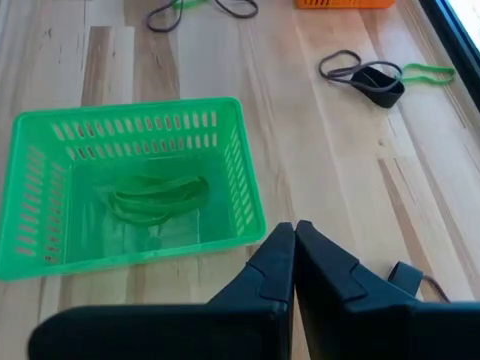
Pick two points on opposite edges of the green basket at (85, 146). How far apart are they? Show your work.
Real size ~ 14.9 cm
Edges: (3, 197), (253, 170)
Size in pixels = sqrt((253 - 3)**2 + (197 - 170)**2) = 251 px
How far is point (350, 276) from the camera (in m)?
0.067
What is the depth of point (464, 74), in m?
0.370
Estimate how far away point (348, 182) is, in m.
0.292
